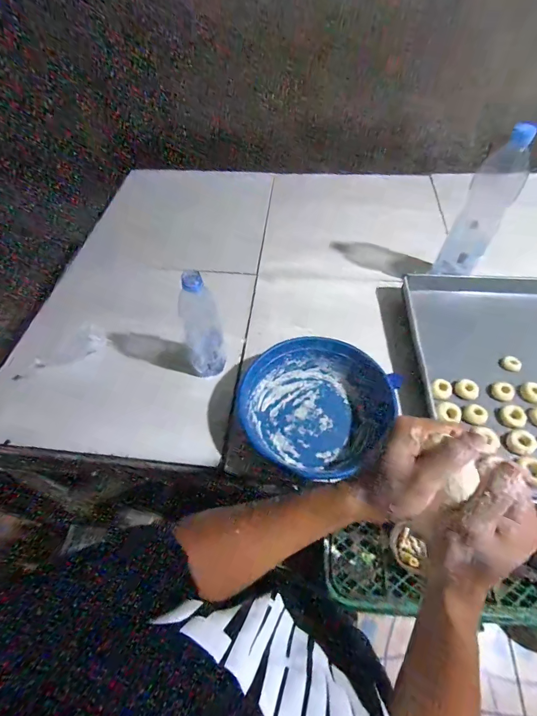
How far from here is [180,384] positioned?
36.27 inches

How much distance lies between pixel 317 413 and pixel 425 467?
0.358 metres

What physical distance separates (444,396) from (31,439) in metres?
0.856

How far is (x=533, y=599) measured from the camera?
2.113 feet

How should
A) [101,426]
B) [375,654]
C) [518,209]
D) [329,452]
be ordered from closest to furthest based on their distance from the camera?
1. [375,654]
2. [329,452]
3. [101,426]
4. [518,209]

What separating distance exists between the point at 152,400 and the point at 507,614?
0.861m

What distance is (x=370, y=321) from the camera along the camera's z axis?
79.4 centimetres

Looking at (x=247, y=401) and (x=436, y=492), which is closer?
(x=436, y=492)

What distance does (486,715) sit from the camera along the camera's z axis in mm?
1143

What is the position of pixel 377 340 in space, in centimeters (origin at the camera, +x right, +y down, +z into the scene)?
(24.2, -3.9, 77.8)

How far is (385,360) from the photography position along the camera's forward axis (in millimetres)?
756

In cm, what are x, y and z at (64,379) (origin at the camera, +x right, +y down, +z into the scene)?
(-45.0, 4.7, 77.4)

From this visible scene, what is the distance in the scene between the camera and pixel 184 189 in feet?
2.682

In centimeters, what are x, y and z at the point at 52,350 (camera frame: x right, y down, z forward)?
(-46.0, -1.5, 74.8)

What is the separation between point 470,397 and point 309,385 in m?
0.309

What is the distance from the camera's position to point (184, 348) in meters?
0.907

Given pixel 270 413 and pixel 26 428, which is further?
pixel 26 428

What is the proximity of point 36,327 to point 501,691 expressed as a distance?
5.759ft

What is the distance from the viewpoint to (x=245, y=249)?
99.3cm

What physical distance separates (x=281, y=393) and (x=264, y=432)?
0.087 m

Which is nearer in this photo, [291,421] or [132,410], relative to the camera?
[291,421]

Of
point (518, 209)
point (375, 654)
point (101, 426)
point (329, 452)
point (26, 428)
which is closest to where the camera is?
point (375, 654)

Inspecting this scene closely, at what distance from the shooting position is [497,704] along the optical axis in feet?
3.762
